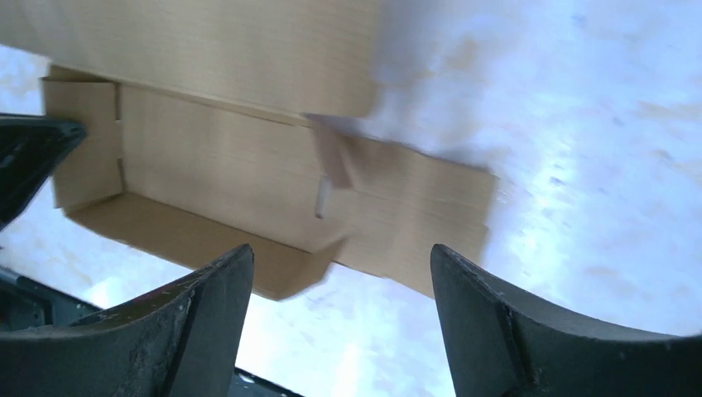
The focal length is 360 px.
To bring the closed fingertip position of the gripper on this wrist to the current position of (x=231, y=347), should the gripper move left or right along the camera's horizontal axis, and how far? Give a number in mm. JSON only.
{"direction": "left", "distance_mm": 35}

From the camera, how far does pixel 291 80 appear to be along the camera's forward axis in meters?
0.173

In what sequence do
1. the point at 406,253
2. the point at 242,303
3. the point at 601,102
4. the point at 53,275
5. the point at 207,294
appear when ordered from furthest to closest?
the point at 53,275, the point at 406,253, the point at 601,102, the point at 242,303, the point at 207,294

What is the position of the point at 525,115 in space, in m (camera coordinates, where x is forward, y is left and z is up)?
(0.197, -0.096, 0.047)

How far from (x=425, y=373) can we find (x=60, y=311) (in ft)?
1.196

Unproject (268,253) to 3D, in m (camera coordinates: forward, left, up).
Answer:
(0.249, 0.058, -0.037)

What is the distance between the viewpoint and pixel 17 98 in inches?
11.98

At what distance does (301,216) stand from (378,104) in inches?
3.68

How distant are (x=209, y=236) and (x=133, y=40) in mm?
131

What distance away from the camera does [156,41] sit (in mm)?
183

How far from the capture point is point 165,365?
76mm

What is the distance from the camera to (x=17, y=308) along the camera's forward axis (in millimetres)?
364

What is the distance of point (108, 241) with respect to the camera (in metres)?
0.317

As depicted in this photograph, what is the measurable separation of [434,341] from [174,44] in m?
0.241

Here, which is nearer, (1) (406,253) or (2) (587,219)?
(2) (587,219)

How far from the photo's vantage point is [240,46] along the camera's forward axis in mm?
171

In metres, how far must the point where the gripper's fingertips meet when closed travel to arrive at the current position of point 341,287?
0.118

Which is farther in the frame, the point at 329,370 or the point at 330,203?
the point at 329,370

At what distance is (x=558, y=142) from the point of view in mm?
196

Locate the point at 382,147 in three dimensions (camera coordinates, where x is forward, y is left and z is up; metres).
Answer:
(0.225, -0.019, 0.033)

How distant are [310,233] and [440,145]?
10.8 cm

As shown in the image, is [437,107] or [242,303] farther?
[437,107]

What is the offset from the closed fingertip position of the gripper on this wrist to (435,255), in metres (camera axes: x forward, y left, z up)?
(-0.007, -0.037, -0.001)

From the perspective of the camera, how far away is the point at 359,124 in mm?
225

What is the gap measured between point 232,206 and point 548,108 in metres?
0.217

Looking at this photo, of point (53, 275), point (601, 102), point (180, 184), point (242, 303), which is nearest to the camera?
point (242, 303)

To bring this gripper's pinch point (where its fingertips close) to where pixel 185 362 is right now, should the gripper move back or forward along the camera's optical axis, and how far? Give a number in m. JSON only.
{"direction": "back", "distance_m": 0.065}
